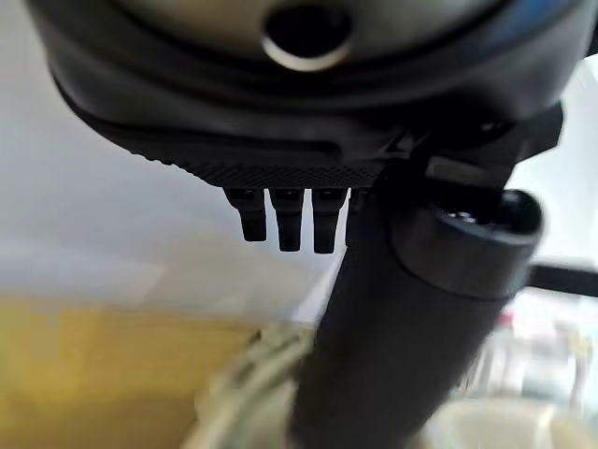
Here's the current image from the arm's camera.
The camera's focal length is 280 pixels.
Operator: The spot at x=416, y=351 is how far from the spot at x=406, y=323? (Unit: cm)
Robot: 0.8cm
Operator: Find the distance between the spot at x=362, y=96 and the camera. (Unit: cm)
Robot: 4.5cm
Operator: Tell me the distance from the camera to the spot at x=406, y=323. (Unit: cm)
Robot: 6.2cm
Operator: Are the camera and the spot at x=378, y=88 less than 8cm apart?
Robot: Yes
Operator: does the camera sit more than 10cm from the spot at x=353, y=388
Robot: No
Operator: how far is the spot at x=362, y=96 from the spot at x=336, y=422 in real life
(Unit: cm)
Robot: 8.2cm
